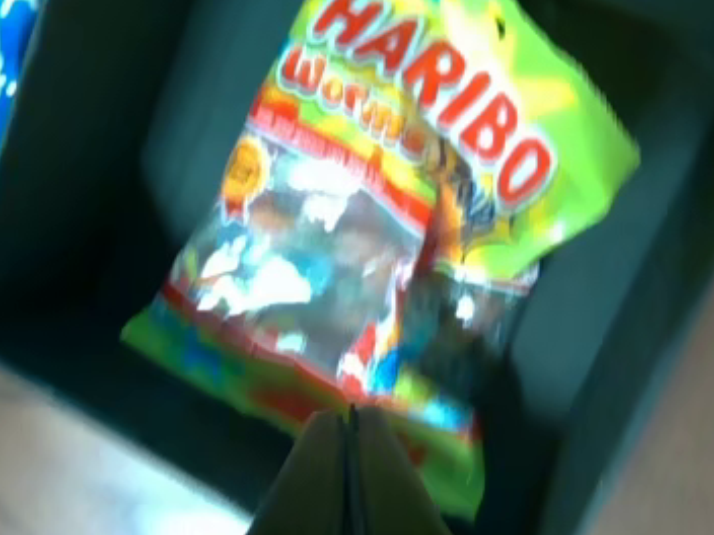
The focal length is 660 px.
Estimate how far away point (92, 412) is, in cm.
20.0
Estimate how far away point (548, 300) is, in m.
0.232
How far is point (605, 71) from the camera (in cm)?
22.2
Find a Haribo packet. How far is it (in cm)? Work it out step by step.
Location: (435, 153)
Endpoints: (244, 133), (535, 267)
Span in the image = √((535 - 244)² + (267 - 133)²) = 320 px
Actual span ≈ 10.7 cm
Depth = focal length × actual span / span in the image = 660 × 10.7 / 320 = 22.1 cm
